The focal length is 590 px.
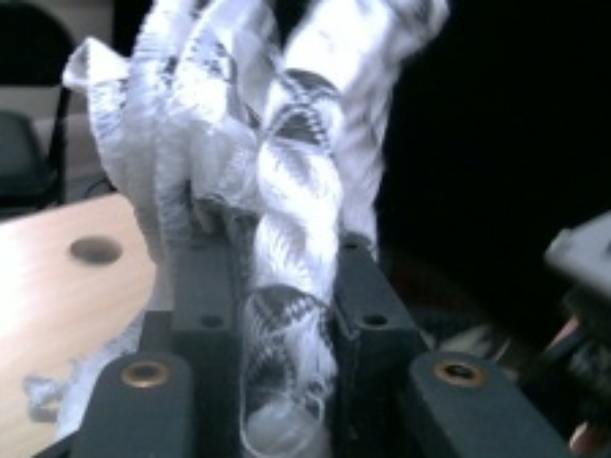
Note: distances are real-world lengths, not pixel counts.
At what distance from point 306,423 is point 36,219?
555 millimetres

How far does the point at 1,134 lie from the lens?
3.915 ft

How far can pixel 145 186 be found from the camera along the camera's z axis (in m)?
0.098

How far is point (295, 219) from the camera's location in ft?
0.285

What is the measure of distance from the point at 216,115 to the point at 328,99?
0.056ft

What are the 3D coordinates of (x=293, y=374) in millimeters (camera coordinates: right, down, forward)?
(-2, 20, 80)

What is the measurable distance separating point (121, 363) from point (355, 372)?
0.030 metres

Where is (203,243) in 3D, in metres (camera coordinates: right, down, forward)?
(-0.017, 0.002, 0.095)

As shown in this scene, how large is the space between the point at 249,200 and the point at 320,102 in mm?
18

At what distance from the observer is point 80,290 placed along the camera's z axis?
0.490 metres

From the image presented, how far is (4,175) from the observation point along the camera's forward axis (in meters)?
1.060

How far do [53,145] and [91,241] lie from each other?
697mm

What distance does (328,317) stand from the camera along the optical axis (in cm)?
8.4

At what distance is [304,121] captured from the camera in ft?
0.297

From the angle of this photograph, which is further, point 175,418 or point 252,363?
point 252,363

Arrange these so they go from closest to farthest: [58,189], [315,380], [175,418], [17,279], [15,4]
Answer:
[175,418] → [315,380] → [17,279] → [15,4] → [58,189]

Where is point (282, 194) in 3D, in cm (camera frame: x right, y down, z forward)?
(-0.4, -0.5, 8.7)

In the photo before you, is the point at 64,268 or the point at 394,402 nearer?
the point at 394,402

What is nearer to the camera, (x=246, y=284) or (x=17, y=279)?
(x=246, y=284)

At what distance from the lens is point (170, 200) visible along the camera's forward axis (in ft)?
0.309

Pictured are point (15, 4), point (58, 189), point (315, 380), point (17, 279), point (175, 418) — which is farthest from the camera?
point (58, 189)

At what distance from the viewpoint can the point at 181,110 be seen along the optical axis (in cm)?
8.9
